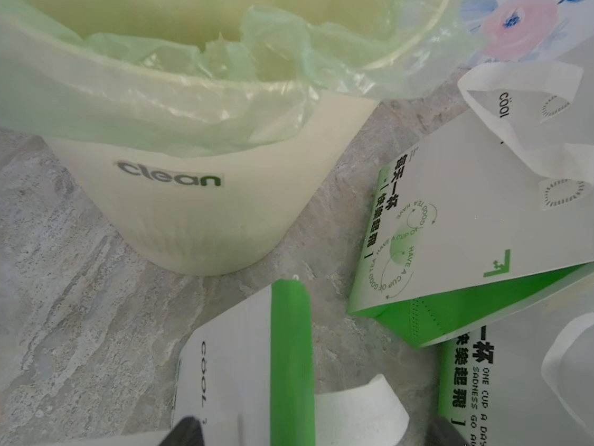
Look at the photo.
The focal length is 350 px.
| the spot at pixel (325, 223) or the spot at pixel (163, 433) farther away | The spot at pixel (325, 223). |
| proximity winner the spot at pixel (571, 415) vs the spot at pixel (175, 318) | The spot at pixel (571, 415). |
| further back: the spot at pixel (537, 136) or the spot at pixel (328, 184) | The spot at pixel (328, 184). |
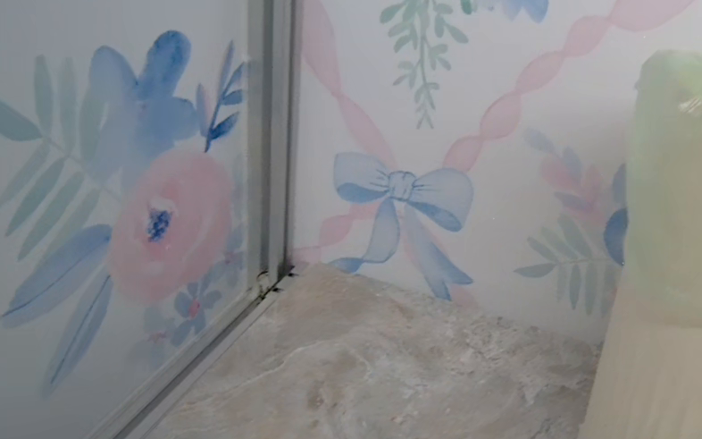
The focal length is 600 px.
| the spot at pixel (222, 44) or the spot at pixel (44, 365) farther away | The spot at pixel (222, 44). |
| proximity winner the spot at pixel (679, 223) vs the spot at pixel (379, 159) | The spot at pixel (679, 223). |
